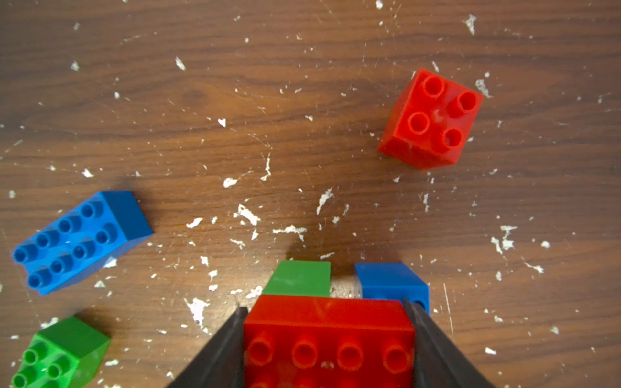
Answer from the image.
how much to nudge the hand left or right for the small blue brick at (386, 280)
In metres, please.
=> 0.033 meters right.
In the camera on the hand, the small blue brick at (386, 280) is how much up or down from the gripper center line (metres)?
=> 0.001 meters up.
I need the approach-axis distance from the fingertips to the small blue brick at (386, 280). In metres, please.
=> 0.020 meters.
